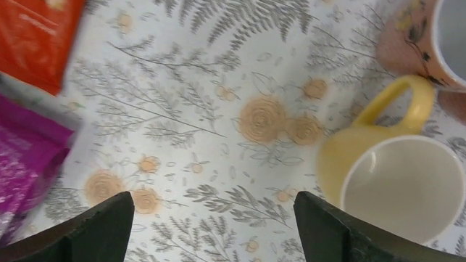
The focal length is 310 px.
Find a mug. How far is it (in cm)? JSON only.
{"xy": [390, 173], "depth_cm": 27.8}
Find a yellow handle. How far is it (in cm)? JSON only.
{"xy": [412, 81], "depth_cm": 20.1}
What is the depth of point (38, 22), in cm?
26.5
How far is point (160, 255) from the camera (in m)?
0.331
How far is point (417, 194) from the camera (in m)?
0.234
